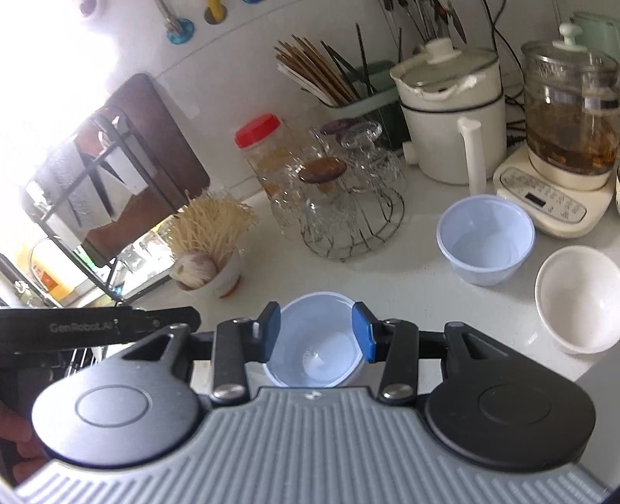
more distant of the point at 158,88 / the point at 502,121: The point at 158,88
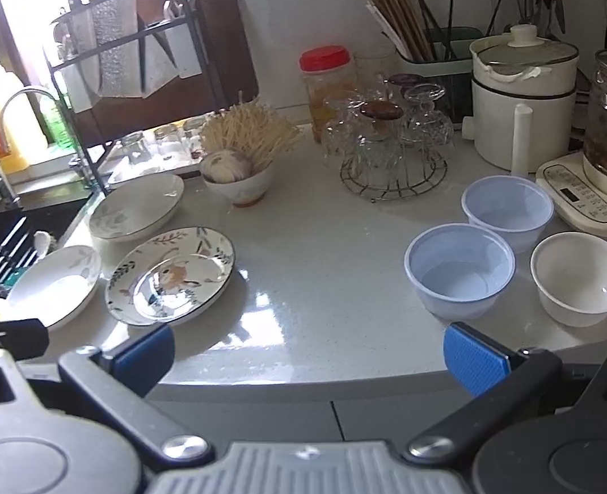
more distant of the point at 247,354 / the point at 137,217: The point at 137,217
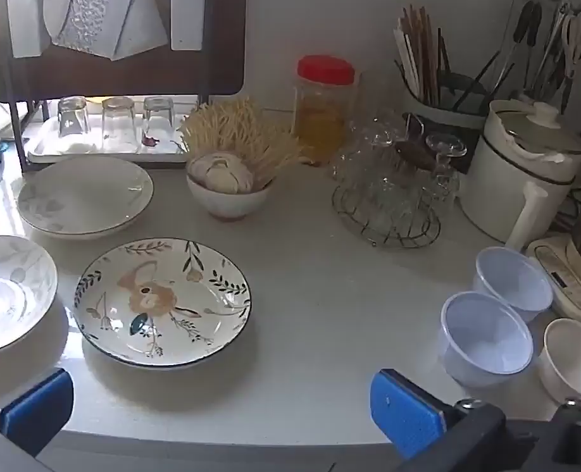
more distant of the point at 217,273 / the point at 56,347: The point at 217,273
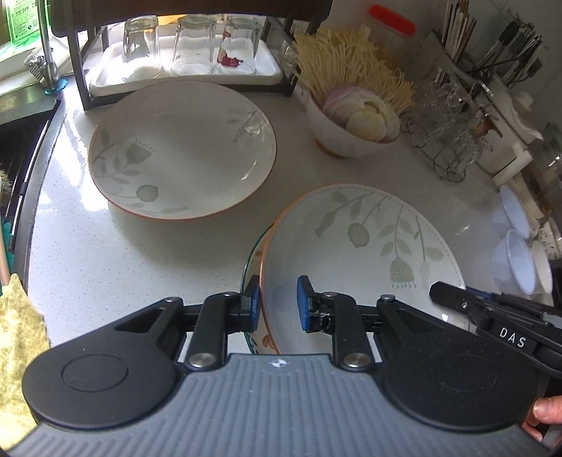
more distant of the point at 195,16 / the point at 159,315: The point at 195,16
